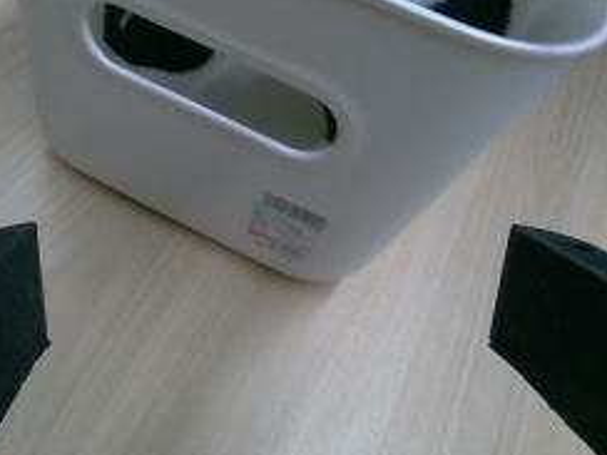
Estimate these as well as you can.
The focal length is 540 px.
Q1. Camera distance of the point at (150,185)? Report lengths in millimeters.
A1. It's 224 millimeters away.

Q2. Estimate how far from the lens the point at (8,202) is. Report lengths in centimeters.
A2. 22.4 centimeters from the camera.

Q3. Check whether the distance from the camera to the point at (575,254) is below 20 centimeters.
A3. Yes

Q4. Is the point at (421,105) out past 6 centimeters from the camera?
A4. Yes

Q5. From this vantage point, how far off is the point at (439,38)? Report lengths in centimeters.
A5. I'd estimate 13.5 centimeters.

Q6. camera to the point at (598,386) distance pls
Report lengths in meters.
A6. Somewhere near 0.087 meters.

